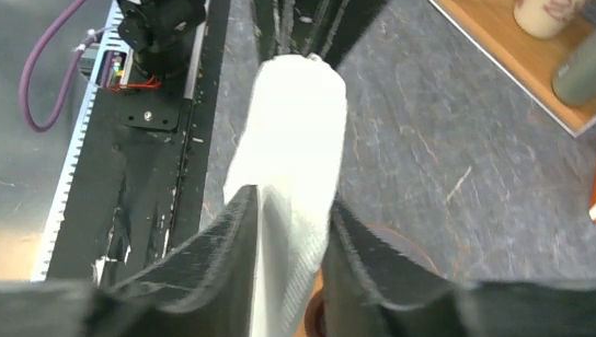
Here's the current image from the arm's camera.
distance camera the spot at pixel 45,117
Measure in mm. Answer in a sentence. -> From where the picture was taken, the spot at pixel 45,117 is about 550 millimetres away.
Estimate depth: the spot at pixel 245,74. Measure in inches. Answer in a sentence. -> The camera is separated from the spot at pixel 245,74 by 24.4 inches.
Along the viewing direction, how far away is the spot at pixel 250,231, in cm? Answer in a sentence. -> From the lens, the spot at pixel 250,231 is about 12.3 centimetres away.
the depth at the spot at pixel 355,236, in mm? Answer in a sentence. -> Along the camera's viewing axis, the spot at pixel 355,236 is 102 millimetres out.
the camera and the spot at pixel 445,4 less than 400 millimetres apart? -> No.
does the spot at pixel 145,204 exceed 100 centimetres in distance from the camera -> No.
